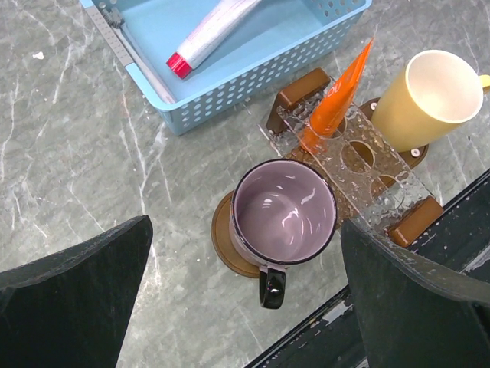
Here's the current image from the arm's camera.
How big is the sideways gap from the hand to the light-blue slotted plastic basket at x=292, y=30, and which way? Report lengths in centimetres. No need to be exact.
5 centimetres right.
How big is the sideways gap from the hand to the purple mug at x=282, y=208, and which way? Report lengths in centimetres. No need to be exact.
3 centimetres right.
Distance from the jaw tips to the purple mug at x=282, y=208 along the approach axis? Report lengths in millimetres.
The purple mug at x=282, y=208 is 121 millimetres ahead.
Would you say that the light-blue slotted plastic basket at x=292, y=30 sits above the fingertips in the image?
Yes.
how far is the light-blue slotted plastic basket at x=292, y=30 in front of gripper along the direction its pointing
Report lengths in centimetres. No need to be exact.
Looks like 38 centimetres.
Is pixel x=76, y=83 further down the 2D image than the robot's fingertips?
No.
